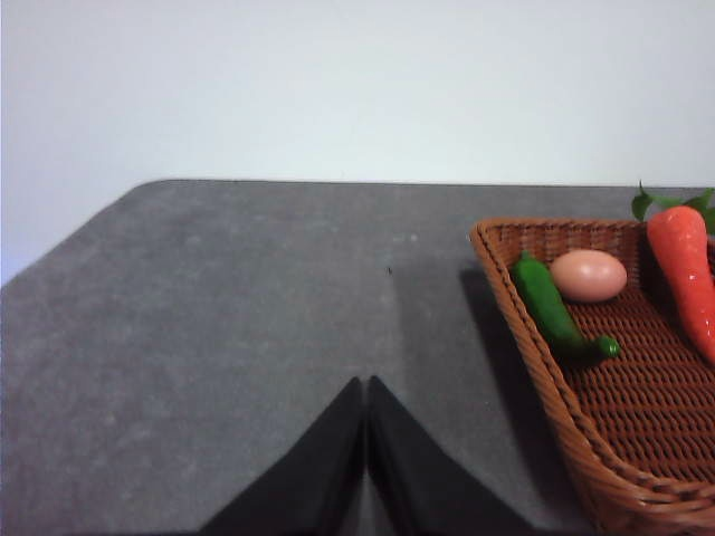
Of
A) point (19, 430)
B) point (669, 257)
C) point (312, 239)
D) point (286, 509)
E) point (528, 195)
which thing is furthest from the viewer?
point (528, 195)

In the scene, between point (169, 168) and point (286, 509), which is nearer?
point (286, 509)

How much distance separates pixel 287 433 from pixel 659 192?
0.660 metres

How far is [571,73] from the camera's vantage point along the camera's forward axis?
689mm

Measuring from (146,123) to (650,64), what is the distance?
0.688 meters

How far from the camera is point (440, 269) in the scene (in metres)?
0.498

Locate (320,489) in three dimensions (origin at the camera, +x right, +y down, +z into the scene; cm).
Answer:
(-0.7, 3.3, 7.5)

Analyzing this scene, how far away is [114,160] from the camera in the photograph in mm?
721

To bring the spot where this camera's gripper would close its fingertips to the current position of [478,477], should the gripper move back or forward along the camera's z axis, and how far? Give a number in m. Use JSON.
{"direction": "forward", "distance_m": 0.153}

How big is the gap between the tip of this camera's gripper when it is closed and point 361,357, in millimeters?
249

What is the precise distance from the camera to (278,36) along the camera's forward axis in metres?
0.665

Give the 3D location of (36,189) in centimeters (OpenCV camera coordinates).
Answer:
(-47.0, -11.3, 72.8)

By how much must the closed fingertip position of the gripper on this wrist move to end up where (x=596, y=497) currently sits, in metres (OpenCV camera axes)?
(0.105, 0.076, 0.112)

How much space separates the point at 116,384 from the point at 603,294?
1.188 ft

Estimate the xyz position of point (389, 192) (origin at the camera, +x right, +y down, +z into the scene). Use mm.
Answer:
(33, -106, 704)

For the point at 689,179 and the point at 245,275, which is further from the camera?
the point at 689,179

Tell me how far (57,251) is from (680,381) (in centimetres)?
55.7

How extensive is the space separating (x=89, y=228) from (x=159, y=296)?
0.198m

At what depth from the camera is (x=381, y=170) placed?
0.747 m

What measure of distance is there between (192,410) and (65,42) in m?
0.581

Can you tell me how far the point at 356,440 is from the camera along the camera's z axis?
102mm

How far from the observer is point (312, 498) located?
0.241ft

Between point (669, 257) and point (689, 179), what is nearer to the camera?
point (669, 257)

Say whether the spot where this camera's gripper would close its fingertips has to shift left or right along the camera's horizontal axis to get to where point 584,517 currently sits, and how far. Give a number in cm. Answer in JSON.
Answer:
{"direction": "right", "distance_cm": 10.9}

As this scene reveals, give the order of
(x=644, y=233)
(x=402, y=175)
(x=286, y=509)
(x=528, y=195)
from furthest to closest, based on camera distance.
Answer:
(x=402, y=175), (x=528, y=195), (x=644, y=233), (x=286, y=509)

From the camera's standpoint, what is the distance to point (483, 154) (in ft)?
2.423

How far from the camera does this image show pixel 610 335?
14.88 inches
